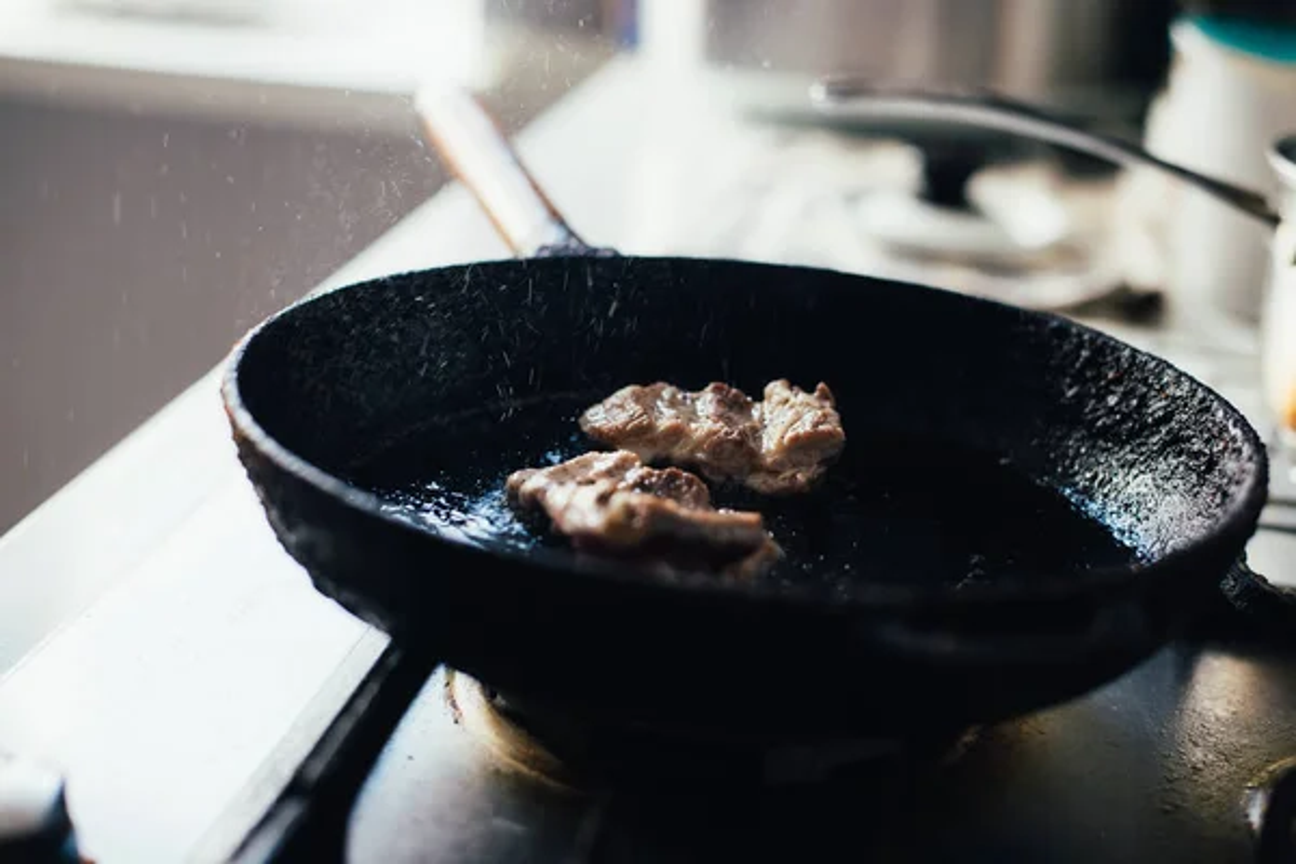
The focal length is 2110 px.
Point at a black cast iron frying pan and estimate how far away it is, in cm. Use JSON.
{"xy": [880, 573], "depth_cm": 54.1}
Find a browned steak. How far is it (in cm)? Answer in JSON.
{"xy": [642, 513], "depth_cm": 48.6}
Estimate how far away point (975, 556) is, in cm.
55.6
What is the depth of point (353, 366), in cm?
58.7
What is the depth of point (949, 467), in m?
0.611
